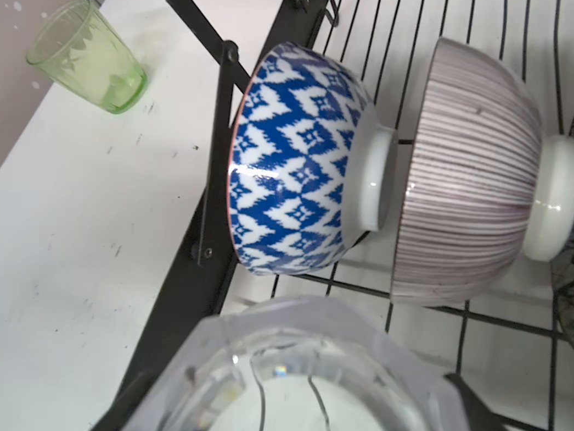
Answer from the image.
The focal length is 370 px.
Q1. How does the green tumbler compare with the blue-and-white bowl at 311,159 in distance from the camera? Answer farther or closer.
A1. farther

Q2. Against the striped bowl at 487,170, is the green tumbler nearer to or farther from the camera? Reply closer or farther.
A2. farther

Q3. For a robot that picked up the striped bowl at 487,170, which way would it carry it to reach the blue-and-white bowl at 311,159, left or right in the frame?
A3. left

